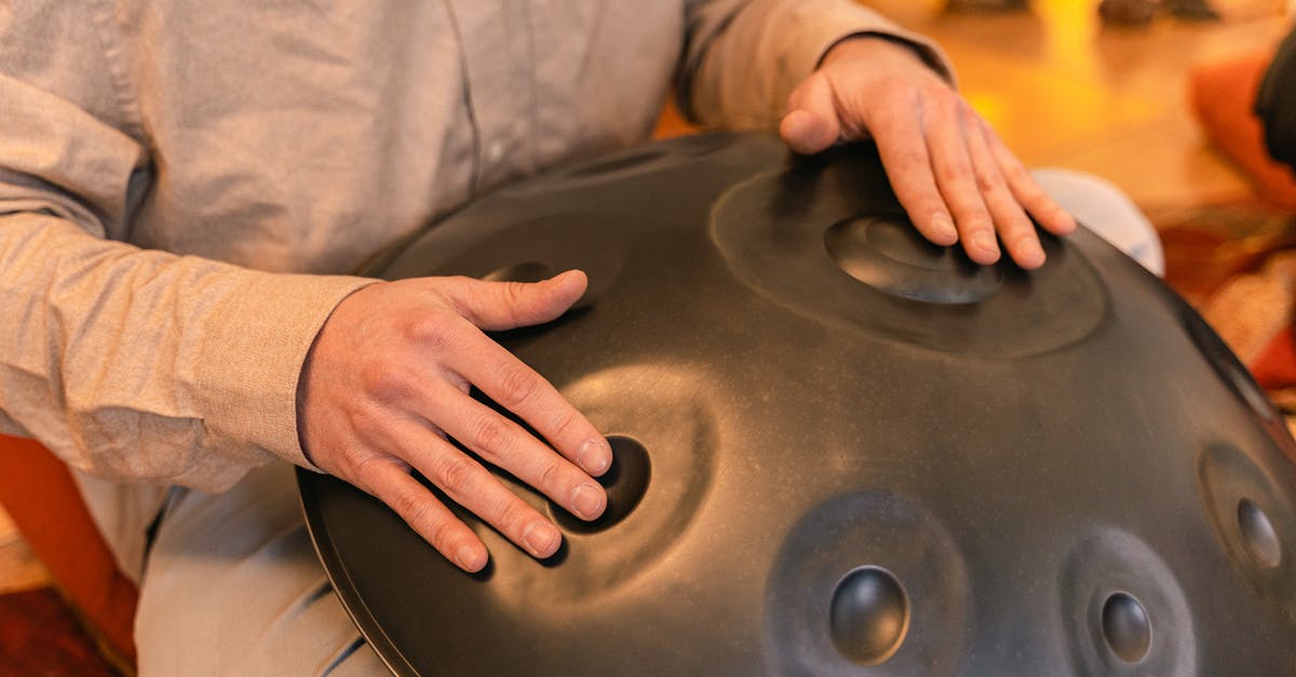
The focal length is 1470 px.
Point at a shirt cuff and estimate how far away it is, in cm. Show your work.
Location: (264, 356)
Edge pixels: (232, 445), (294, 276)
Size in pixels = sqrt((294 - 232)**2 + (445 - 276)**2) = 180 px
Real size ~ 9.5 cm
Distance from the camera = focal length * real size / size in pixels = 1470 * 9.5 / 180 = 77.6 cm
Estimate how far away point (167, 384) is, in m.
0.795
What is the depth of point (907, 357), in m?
0.751
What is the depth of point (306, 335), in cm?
77.0
